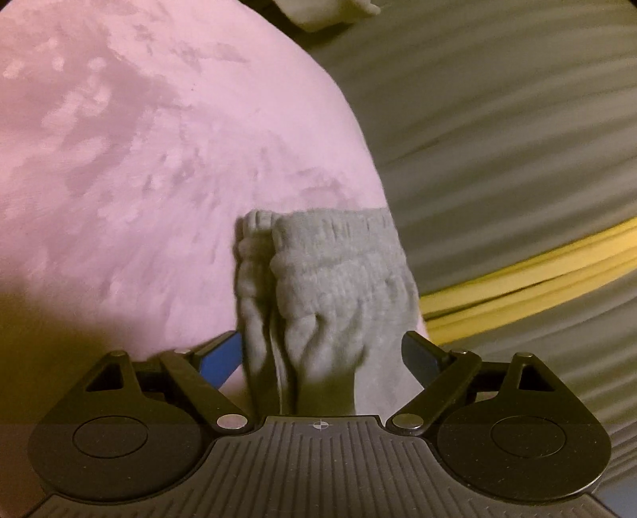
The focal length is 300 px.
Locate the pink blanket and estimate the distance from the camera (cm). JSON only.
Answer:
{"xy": [120, 167], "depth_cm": 10.6}

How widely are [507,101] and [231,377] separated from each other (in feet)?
4.20

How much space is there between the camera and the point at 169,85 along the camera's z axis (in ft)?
0.45

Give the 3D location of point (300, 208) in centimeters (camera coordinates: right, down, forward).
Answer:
(-1.8, -4.8, 23.5)

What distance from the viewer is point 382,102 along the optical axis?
3.555 ft

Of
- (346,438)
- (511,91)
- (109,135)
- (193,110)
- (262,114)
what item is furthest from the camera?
(511,91)

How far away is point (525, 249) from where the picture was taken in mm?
967

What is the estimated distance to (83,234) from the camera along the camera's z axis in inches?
3.40

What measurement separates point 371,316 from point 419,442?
11.7cm

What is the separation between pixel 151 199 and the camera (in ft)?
0.39

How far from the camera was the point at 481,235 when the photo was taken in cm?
103.9

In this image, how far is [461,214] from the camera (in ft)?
3.48

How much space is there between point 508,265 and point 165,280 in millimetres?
1215

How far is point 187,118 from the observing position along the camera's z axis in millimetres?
149

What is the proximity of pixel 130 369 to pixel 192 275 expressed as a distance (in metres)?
0.07

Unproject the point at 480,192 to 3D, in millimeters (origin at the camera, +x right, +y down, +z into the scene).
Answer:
(614, -292, 1003)

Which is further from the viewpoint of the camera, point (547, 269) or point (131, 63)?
point (547, 269)

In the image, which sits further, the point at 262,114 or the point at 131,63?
the point at 262,114
